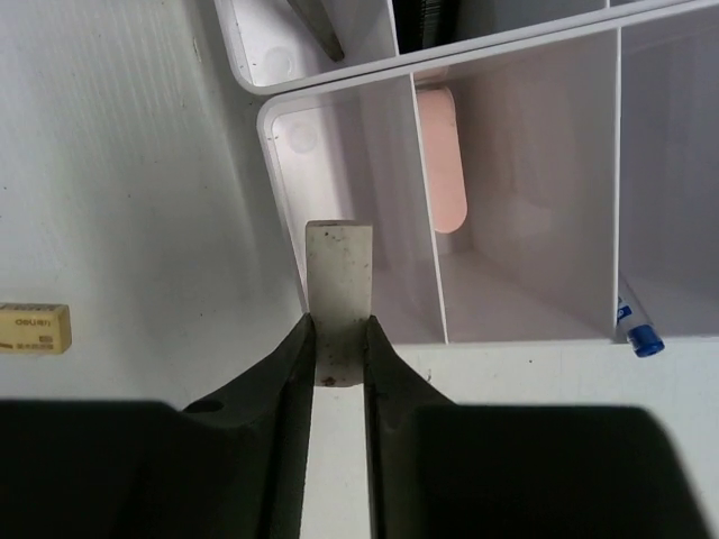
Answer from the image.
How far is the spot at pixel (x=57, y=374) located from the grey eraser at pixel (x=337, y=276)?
0.186 m
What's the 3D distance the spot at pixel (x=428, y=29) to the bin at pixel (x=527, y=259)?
0.107 m
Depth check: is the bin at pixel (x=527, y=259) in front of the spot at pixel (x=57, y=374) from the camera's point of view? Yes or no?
Yes
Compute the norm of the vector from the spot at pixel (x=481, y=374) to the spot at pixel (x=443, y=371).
0.026 m
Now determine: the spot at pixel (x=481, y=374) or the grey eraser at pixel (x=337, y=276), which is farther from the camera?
The spot at pixel (x=481, y=374)
